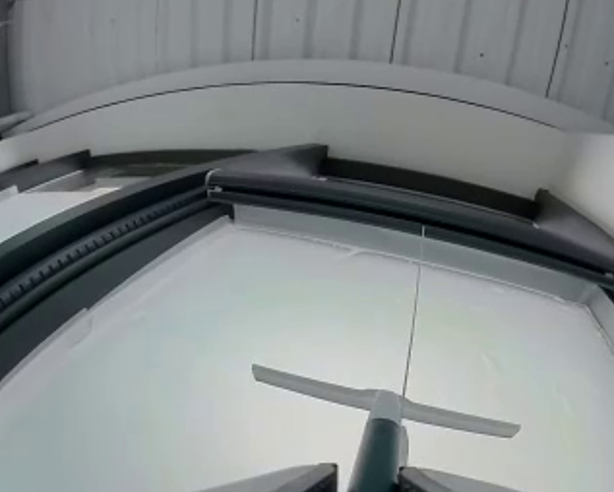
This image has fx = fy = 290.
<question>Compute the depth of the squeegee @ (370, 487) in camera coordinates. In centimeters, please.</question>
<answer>Depth: 8.2cm.</answer>
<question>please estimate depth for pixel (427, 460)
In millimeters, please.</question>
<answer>That's 174mm.</answer>
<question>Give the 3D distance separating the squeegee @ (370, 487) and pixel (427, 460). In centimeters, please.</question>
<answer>13.9cm</answer>
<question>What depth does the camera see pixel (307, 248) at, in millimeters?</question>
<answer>Maybe 540mm.</answer>
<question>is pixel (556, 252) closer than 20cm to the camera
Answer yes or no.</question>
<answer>No.</answer>
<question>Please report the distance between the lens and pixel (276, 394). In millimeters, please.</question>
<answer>247mm, roughly.</answer>
